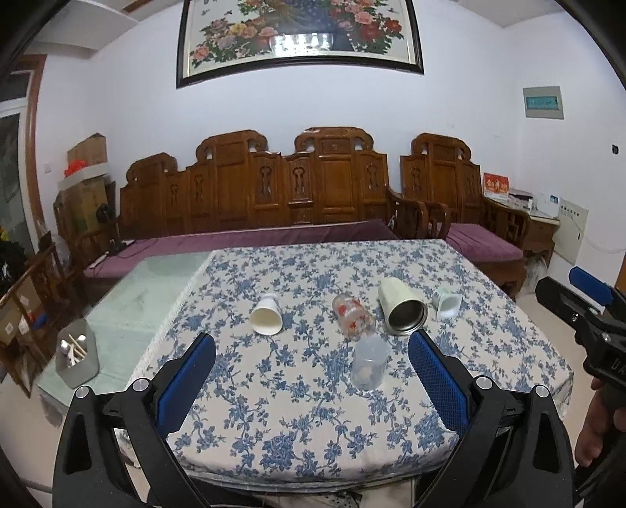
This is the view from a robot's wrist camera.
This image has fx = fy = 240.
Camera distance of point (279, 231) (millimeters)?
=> Approximately 1463 millimeters.
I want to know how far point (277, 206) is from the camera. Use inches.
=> Depth: 60.6 inches.
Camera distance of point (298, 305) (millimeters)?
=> I'd estimate 599 millimeters.
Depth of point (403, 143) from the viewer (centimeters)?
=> Its depth is about 145.7 centimeters.
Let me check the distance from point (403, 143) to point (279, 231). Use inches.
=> approx 41.9 inches
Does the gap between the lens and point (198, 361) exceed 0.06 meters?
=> Yes
